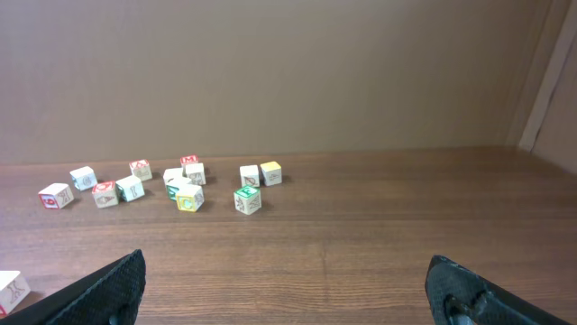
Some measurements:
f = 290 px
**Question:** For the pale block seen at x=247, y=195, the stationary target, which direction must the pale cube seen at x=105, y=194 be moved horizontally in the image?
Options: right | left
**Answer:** right

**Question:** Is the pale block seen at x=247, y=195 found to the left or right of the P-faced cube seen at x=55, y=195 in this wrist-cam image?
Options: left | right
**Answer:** right

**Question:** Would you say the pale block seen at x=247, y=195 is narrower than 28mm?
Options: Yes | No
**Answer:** No

